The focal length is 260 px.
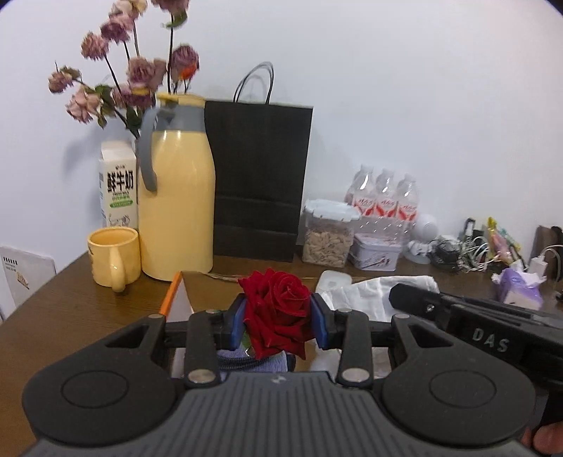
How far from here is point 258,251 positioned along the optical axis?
55.9 centimetres

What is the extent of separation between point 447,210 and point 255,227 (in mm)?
569

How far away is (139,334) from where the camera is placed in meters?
0.083

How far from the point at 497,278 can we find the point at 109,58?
1.238 meters

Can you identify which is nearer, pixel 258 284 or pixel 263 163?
pixel 258 284

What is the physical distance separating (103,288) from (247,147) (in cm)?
37.8

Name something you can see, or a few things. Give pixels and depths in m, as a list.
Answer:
- yellow thermos jug [176, 197]: 0.385 m
- seed jar [327, 236]: 0.539 m
- black paper bag [260, 179]: 0.522 m
- open orange cardboard box [172, 299]: 0.267 m
- tin [377, 251]: 0.556 m

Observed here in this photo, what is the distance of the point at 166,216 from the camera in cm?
38.8

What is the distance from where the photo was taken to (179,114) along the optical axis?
362mm

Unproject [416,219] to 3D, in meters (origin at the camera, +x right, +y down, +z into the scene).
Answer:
(0.366, -0.041, 0.638)

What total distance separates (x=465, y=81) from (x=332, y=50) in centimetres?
43.0

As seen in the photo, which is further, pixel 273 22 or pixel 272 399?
pixel 273 22

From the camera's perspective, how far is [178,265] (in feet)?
1.377

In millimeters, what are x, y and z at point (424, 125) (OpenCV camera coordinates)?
(394, -299, 591)

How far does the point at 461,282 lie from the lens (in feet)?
1.791

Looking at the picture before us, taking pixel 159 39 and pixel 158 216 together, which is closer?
pixel 158 216

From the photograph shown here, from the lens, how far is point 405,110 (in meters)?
0.578

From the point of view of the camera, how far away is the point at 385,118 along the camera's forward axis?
0.586 meters
